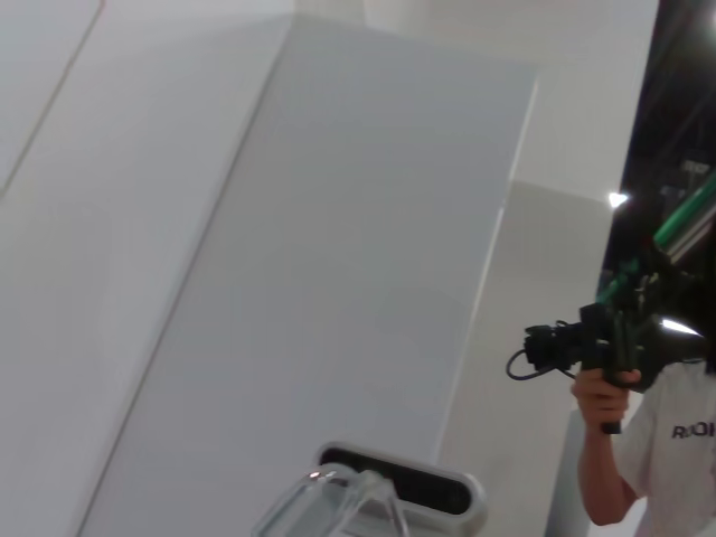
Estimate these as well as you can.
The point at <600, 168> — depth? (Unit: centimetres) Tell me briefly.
I'd estimate 223.8 centimetres.
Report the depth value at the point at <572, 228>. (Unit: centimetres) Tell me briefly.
It's roughly 216.1 centimetres from the lens.
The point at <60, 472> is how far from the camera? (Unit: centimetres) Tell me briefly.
Depth: 76.1 centimetres.
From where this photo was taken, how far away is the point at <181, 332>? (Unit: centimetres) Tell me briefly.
It's about 91.8 centimetres away.
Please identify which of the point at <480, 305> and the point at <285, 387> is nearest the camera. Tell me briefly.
The point at <285, 387> is the nearer one.
